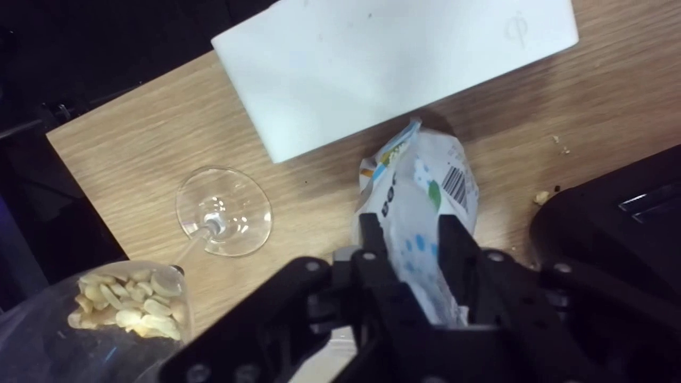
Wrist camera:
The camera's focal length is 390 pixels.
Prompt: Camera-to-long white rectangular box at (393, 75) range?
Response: 7.9 inches.

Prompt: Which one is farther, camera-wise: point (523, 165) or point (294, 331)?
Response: Point (523, 165).

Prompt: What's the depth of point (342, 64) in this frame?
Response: 7.8 inches.

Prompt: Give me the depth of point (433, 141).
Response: 8.6 inches.

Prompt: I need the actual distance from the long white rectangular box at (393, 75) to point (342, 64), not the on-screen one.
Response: 1.1 inches.

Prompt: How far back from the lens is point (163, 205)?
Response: 12.2 inches.

